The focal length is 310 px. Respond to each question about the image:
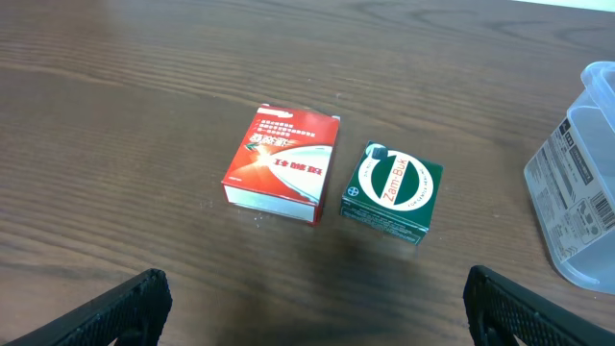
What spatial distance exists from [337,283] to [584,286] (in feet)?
0.56

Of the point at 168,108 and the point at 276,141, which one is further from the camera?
the point at 168,108

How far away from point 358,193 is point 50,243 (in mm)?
221

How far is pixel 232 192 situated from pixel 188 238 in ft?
0.15

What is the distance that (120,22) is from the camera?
0.40 metres

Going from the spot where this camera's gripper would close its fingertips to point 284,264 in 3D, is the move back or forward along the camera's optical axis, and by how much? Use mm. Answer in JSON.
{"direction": "forward", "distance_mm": 121}

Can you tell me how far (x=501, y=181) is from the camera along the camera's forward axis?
0.886 ft

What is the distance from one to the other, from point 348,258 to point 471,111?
0.21m

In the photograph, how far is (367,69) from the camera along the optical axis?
0.36 metres

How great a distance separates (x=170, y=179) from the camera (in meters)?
0.26

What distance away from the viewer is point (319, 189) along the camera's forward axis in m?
0.22

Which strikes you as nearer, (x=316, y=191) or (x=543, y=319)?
(x=543, y=319)

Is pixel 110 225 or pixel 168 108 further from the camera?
pixel 168 108

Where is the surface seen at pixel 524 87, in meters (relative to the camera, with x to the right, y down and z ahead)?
(0.245, -0.098, 0.354)

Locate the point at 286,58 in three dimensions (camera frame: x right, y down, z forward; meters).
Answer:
(-0.027, -0.137, 0.368)

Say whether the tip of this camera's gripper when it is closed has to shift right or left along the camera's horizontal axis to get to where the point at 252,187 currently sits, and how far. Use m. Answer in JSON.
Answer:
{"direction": "left", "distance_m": 0.040}

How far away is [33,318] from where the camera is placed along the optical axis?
18.8cm

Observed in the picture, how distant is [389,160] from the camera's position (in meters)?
0.24

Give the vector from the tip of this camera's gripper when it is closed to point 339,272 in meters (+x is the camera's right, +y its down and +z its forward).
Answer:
(0.021, 0.034, 0.120)

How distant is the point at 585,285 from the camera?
0.692 ft

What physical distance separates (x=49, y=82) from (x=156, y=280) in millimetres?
350

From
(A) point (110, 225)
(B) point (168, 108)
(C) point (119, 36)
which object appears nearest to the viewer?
(A) point (110, 225)

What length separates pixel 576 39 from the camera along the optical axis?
428 millimetres

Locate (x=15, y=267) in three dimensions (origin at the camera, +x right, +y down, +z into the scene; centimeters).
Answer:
(-19.6, 6.3, 20.6)

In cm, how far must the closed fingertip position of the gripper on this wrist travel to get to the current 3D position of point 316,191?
12.6

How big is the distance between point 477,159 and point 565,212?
0.292ft

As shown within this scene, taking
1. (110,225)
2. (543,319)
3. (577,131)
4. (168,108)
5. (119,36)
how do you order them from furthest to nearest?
1. (119,36)
2. (168,108)
3. (110,225)
4. (577,131)
5. (543,319)
